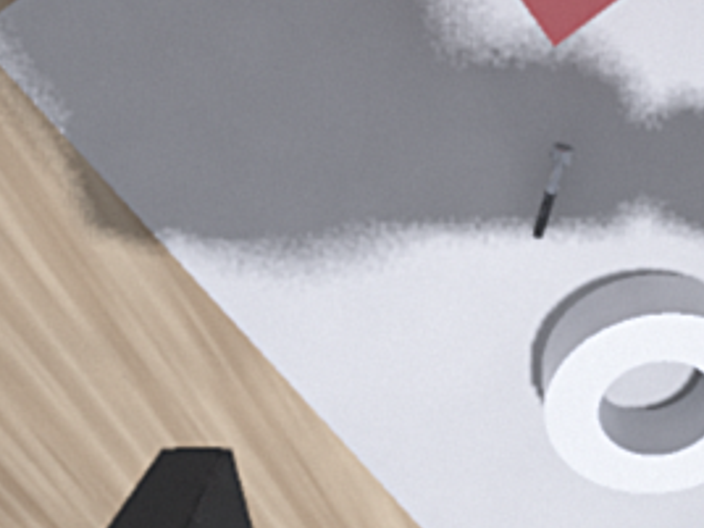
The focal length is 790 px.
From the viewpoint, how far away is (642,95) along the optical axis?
0.172m

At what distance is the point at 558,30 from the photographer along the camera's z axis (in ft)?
0.468

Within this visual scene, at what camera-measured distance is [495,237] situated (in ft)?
0.644

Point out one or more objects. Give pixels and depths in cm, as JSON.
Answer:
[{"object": "bolt", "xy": [552, 185], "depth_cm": 18.2}]

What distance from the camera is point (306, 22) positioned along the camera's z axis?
179mm

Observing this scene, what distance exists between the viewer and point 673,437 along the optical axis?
202 millimetres

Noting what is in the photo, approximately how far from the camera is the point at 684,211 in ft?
0.601
